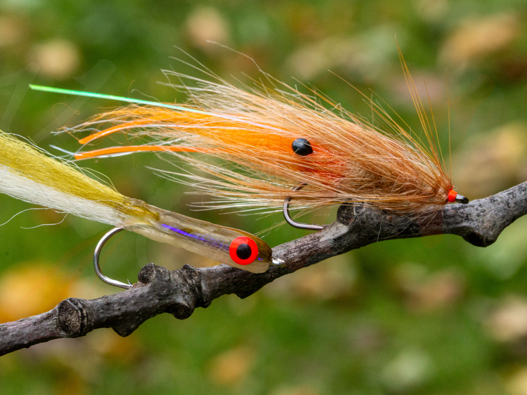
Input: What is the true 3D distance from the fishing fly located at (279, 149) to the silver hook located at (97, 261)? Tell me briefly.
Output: Straight-line distance, the fishing fly located at (279, 149) to the silver hook located at (97, 261): 0.038 metres.
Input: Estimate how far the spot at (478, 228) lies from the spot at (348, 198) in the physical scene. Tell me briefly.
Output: As the crow flies, the spot at (348, 198) to the spot at (478, 228) is 0.023 metres.
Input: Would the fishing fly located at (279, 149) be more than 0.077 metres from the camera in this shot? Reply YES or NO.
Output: YES
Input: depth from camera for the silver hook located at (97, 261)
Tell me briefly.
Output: Measured from the camera, the silver hook located at (97, 261) is 0.118 metres away.
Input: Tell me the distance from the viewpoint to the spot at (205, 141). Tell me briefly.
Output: The spot at (205, 141) appears at a camera distance of 0.124 metres.
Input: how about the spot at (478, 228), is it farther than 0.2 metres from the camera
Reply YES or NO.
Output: NO
